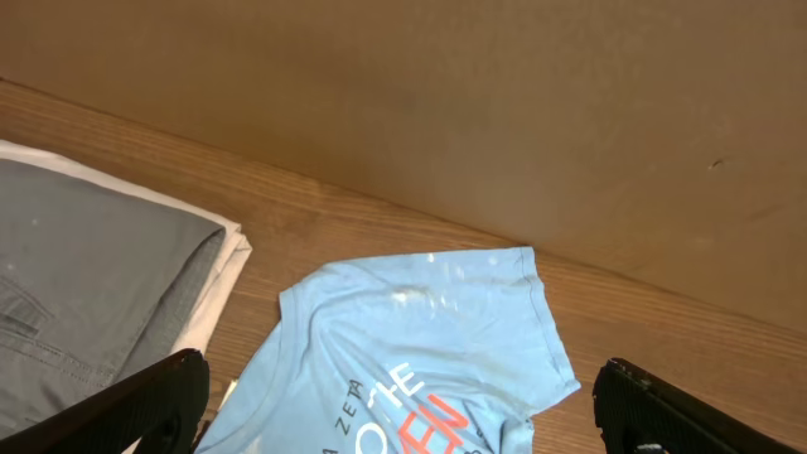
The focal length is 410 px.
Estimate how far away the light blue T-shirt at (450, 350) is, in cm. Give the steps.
Real size ≈ 35.9 cm
Edge pixels: (254, 356), (563, 348)
Size in the image = √((563 - 254)² + (356 - 348)²) = 309 px
Distance = focal length × real size / size in the image = 410 × 35.9 / 309 = 47.6 cm
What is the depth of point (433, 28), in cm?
29.5
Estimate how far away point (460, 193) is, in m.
0.48
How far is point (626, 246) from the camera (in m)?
0.51
